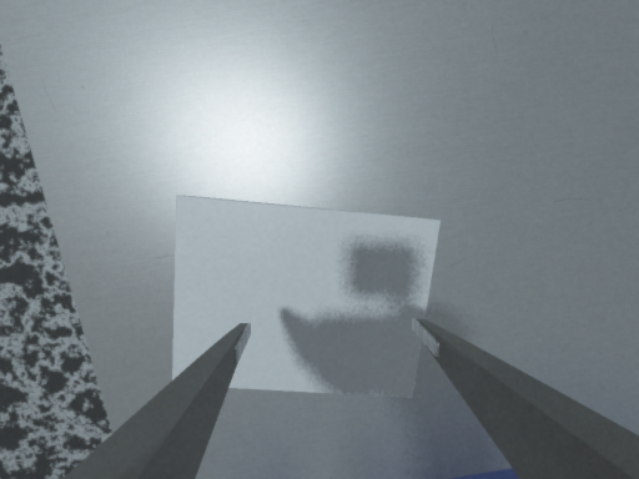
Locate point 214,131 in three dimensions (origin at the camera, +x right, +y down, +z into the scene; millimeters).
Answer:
(-91, -93, 224)

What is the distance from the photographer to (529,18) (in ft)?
0.730

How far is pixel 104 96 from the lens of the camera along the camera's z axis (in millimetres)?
216

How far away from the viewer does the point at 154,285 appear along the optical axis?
0.240 meters

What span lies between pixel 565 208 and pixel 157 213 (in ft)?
1.240

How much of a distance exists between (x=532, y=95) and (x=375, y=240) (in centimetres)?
19.6

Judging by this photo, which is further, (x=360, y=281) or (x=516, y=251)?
(x=516, y=251)

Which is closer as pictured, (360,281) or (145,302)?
(360,281)

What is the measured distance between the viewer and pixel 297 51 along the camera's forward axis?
0.218m

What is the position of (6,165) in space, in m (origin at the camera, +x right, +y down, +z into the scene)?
(-1.268, -0.301, 1.057)

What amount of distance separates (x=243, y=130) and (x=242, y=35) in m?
0.074

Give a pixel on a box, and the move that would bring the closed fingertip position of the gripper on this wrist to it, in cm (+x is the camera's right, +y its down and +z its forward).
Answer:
(303,293), offset (-2.0, -0.6, 5.9)

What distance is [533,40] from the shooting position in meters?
0.225

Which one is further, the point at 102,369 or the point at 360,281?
the point at 102,369

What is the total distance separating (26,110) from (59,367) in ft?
4.976

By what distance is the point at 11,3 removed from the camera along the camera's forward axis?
204 millimetres

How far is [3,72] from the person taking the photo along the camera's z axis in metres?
1.010

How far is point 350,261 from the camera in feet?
0.675
